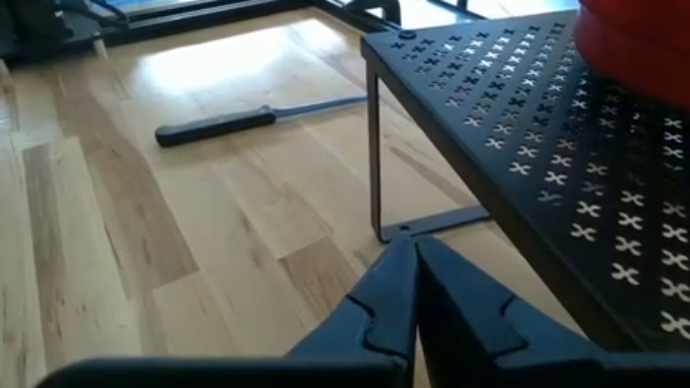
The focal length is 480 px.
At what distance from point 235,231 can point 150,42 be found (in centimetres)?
41.9

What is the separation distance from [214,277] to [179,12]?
0.544 metres

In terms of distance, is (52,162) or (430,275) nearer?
(430,275)

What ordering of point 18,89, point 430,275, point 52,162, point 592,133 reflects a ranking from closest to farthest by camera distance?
1. point 430,275
2. point 592,133
3. point 52,162
4. point 18,89

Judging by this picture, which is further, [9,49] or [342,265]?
[9,49]

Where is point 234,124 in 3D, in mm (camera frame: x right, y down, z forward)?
(-101, -64, 447)

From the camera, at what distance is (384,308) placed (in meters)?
0.071

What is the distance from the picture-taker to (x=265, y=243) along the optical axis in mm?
331

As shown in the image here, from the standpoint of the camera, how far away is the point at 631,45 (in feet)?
0.537

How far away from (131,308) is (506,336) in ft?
0.906

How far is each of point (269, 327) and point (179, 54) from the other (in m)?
0.446

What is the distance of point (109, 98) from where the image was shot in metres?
0.513

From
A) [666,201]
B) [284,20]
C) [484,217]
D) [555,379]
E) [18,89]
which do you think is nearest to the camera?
[555,379]

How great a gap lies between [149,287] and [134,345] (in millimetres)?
41

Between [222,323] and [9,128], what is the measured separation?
13.39 inches

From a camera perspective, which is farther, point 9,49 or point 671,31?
point 9,49

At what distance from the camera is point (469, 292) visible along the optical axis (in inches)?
2.97

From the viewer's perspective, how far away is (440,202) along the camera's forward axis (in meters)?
0.355

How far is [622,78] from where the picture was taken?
175 millimetres

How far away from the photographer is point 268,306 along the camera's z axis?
28.7 centimetres

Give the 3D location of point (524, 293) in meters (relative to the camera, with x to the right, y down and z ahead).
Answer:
(0.107, 0.060, 0.285)

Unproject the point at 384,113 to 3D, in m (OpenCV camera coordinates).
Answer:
(0.039, -0.078, 0.466)

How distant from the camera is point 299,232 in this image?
1.107 ft
